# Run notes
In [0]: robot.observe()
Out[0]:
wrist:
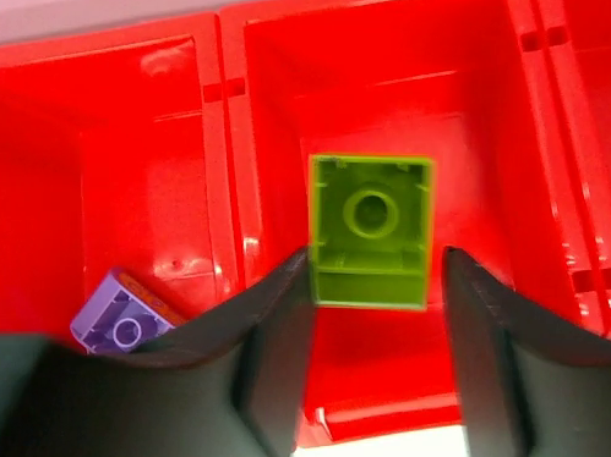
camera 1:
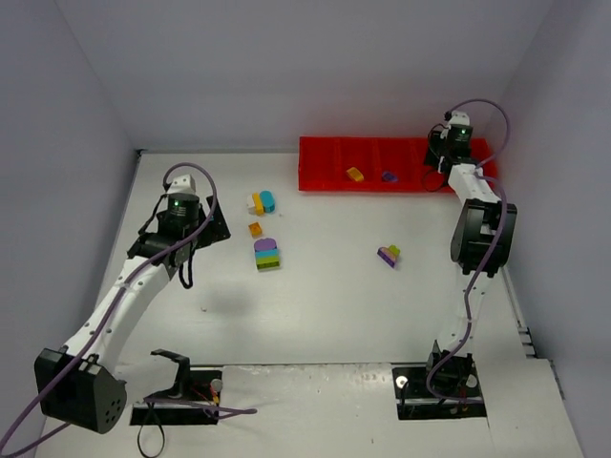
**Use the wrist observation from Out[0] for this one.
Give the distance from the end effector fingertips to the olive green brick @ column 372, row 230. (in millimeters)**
Distance from the fingertips to the olive green brick @ column 372, row 230: 10 mm.

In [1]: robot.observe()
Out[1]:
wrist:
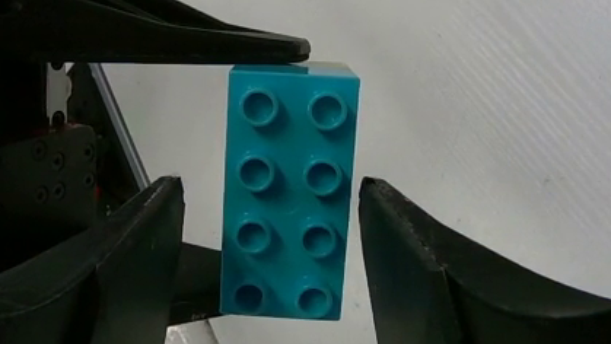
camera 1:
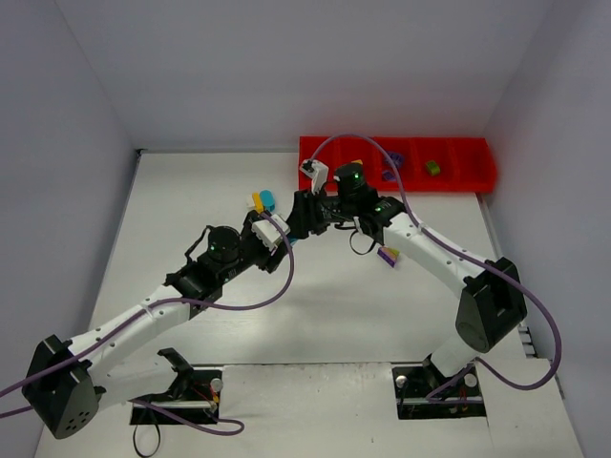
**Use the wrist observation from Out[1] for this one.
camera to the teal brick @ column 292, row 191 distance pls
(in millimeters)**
The distance from the camera to the teal brick @ column 292, row 191 is 138 mm.

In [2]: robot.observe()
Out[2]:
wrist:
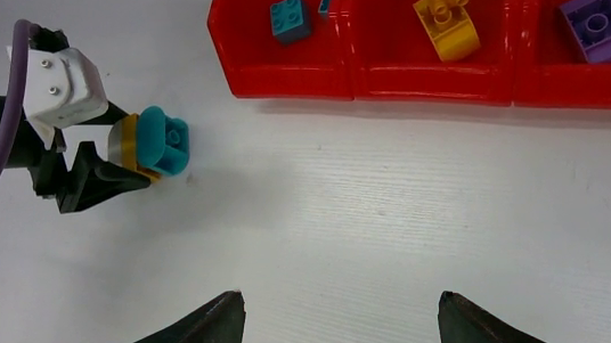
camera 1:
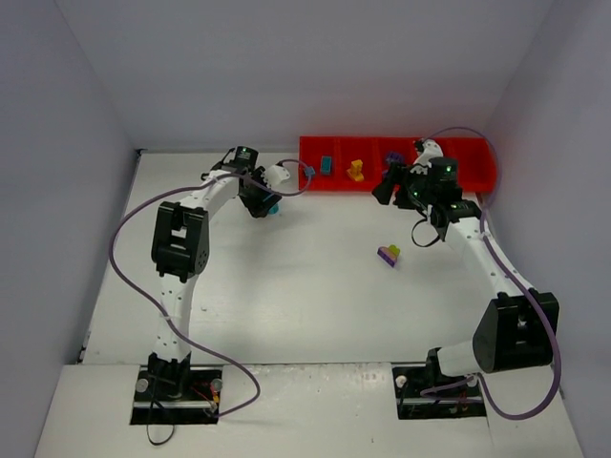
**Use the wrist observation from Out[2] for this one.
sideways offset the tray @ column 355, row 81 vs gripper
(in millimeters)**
In the left-right direction, the tray @ column 355, row 81 is displaced from the claw by 10 mm to the right.

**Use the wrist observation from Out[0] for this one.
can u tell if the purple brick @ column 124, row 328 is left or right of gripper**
Aligning the TCP with the purple brick @ column 124, row 328 requires a shift to the left.

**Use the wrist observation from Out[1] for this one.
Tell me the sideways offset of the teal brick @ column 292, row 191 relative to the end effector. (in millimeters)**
Taken left-right from the claw, the teal brick @ column 292, row 191 is located 6 mm to the right.

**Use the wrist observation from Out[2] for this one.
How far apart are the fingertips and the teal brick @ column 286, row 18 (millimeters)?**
Distance from the claw tips to the teal brick @ column 286, row 18 is estimated at 337 mm.

